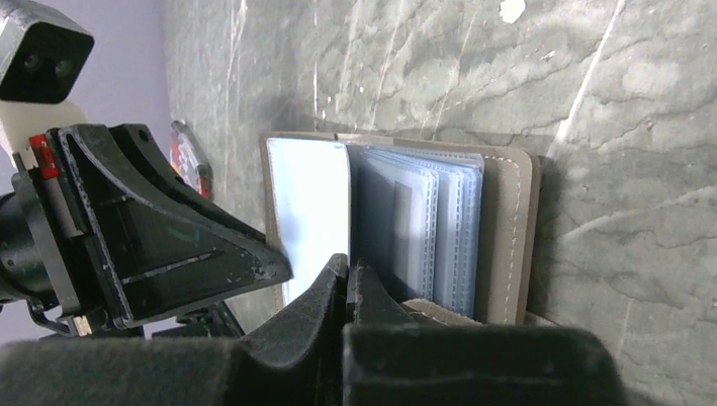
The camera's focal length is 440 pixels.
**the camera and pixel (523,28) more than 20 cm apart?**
No

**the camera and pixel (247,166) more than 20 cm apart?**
Yes

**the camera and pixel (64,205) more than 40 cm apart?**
No

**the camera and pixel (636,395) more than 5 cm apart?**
Yes

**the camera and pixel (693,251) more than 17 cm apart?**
No

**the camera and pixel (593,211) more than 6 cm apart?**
Yes

